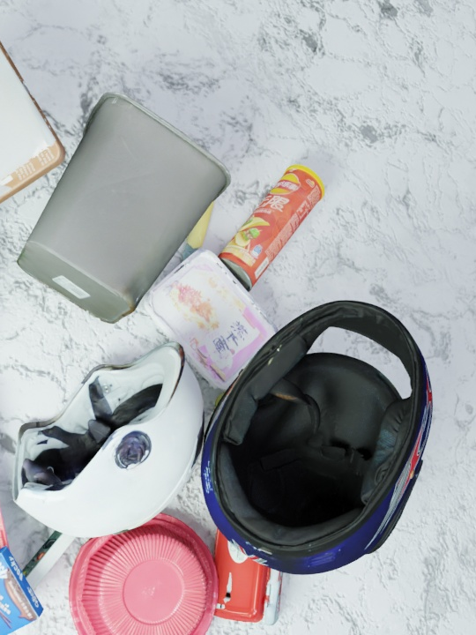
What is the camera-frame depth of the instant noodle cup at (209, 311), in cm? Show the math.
Edges: (171, 271), (248, 362)
True size across the line of sight ≈ 16.6 cm
Size in the image = √((248 - 171)² + (362 - 271)²) = 119 px
Focal length ≈ 810 px
Distance = focal length × true size / size in the image = 810 × 16.6 / 119 = 113.0 cm
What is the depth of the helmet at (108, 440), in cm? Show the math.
Edges: (108, 365), (108, 535)
True size across the line of sight ≈ 20.1 cm
Size in the image = 535 - 365 = 170 px
Distance = focal length × true size / size in the image = 810 × 20.1 / 170 = 95.8 cm
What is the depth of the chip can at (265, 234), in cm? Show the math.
Edges: (313, 171), (233, 273)
True size across the line of sight ≈ 19.2 cm
Size in the image = √((313 - 233)² + (273 - 171)²) = 130 px
Distance = focal length × true size / size in the image = 810 × 19.2 / 130 = 119.6 cm
